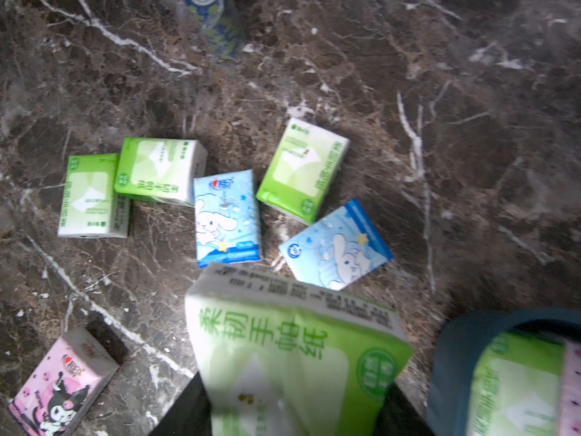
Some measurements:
- If you packed items into a bag while scanning the picture left to right, would the pink cartoon pack seen at (x=68, y=380) go in after the blue pack seen at (x=227, y=227)?
- No.
- If this photo were rotated a quarter turn clockwise, would the green pack seen at (x=309, y=153) end up below or above the pink cartoon pack seen at (x=68, y=380)?
- Below.
- A caption banner slides in from one edge of the photo. From which edge, bottom or top, must it come to cover the green pack seen at (x=309, y=153) before the pink cartoon pack seen at (x=68, y=380)?
- Top.
